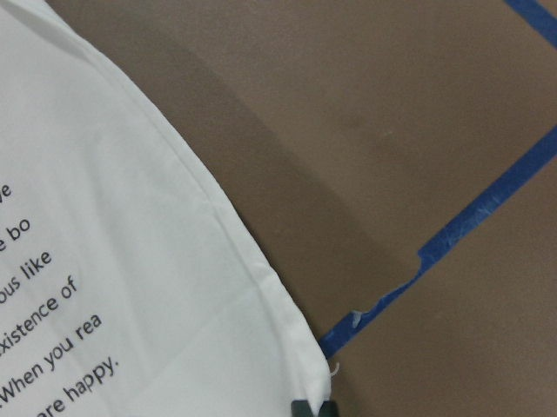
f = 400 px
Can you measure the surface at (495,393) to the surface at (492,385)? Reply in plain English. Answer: From the surface at (495,393) to the surface at (492,385) it is 0.4 cm.
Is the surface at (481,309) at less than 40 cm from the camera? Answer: yep
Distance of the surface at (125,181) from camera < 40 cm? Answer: yep
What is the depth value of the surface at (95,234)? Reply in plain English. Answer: Measured from the camera, the surface at (95,234) is 21.5 cm away.
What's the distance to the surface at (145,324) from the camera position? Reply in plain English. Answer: Measured from the camera, the surface at (145,324) is 21.4 cm away.
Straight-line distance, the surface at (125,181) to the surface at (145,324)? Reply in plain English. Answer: The direct distance between the surface at (125,181) and the surface at (145,324) works out to 7.7 cm.
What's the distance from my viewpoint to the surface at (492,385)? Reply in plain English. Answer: The surface at (492,385) lies at roughly 18.7 cm from the camera.
